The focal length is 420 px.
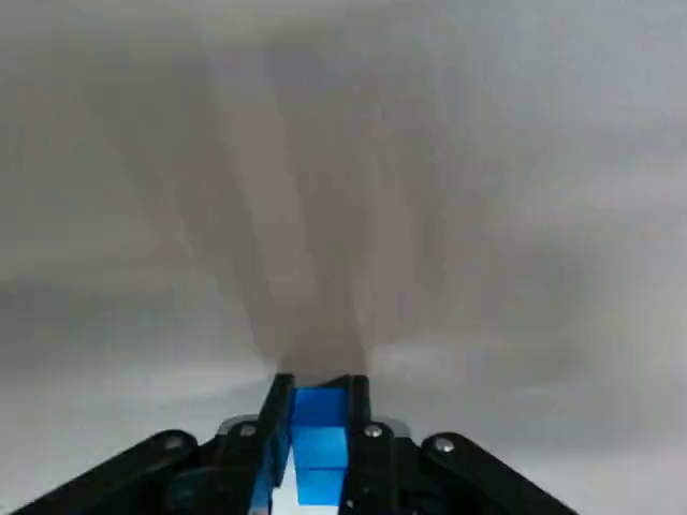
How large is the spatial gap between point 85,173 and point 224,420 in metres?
0.101

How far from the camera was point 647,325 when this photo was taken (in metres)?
0.144

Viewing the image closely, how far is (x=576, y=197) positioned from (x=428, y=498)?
9.7cm

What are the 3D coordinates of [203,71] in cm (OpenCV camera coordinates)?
(-4.0, -5.4, 11.7)

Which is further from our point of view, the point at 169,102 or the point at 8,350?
the point at 8,350

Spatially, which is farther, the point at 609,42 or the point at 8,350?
the point at 8,350

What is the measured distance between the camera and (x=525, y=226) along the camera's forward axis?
132 millimetres

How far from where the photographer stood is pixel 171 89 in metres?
0.119

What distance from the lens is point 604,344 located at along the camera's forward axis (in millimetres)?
147

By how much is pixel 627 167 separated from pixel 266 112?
0.109 metres

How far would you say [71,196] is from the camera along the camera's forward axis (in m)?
0.131

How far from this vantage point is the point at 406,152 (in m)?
0.124

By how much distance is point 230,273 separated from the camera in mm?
139

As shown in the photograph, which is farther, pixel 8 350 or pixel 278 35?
pixel 8 350

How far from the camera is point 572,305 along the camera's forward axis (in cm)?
14.2

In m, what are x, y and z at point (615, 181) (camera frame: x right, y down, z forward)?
(0.083, -0.025, 0.126)

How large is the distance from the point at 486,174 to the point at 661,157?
0.170 feet

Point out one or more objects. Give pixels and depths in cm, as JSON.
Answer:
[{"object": "blue cube", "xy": [319, 424], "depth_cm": 13.1}]
